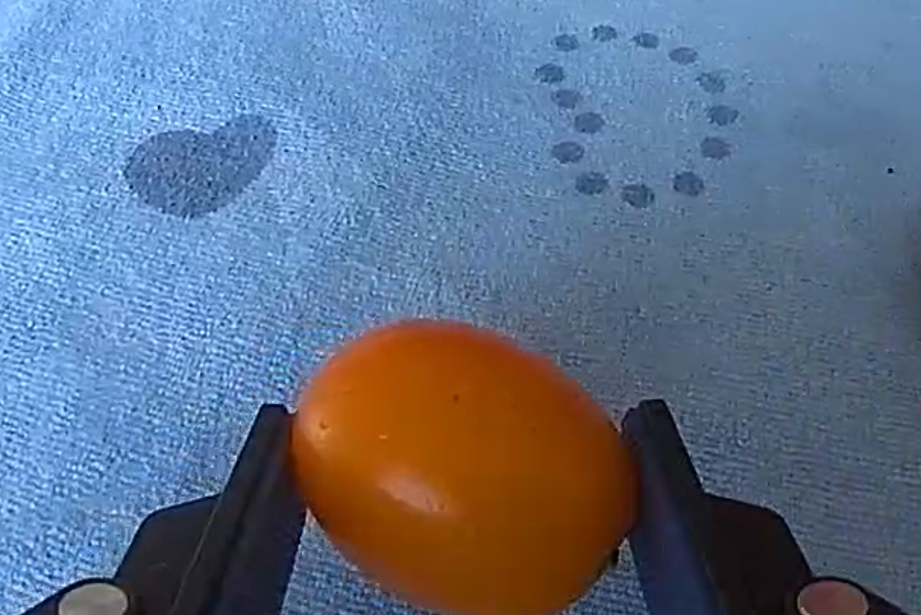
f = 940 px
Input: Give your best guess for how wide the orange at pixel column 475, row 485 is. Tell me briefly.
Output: Around 4.3 cm across.
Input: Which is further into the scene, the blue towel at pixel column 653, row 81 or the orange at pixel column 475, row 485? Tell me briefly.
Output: The blue towel, it's more distant.
